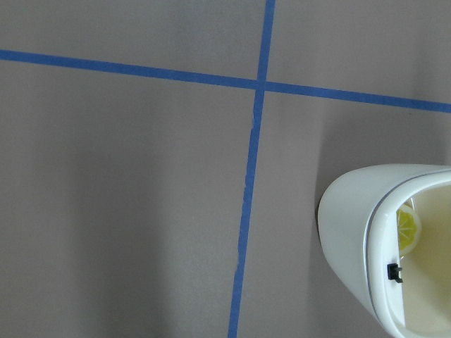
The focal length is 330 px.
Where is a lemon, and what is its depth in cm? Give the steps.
Location: (409, 223)
Edges: (408, 206), (411, 251)
Span in the image = √((411 - 408)² + (251 - 206)²) = 45 px
Actual span ≈ 4.9 cm
Depth = focal length · actual span / span in the image = 330 · 4.9 / 45 = 35.9 cm
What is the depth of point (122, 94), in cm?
34.3
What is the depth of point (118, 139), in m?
0.346
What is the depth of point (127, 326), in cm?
35.9
